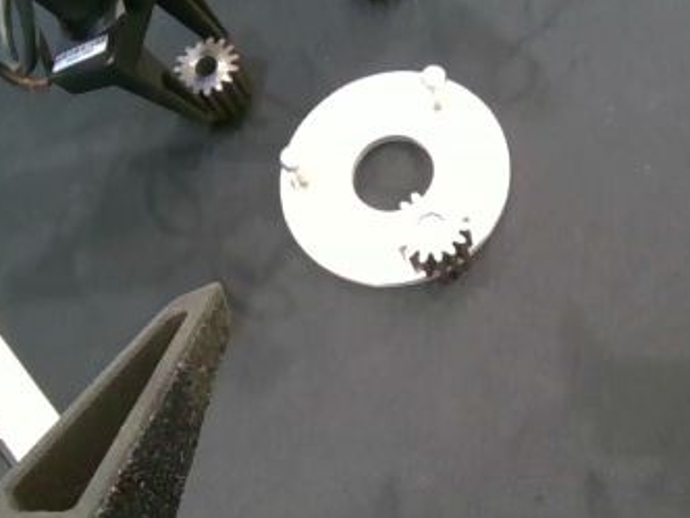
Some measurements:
1. How broad is the gear located at <206, 71>?
About 3.1 cm.
2. Estimate depth: the gear located at <206, 71>.
About 41.1 cm.
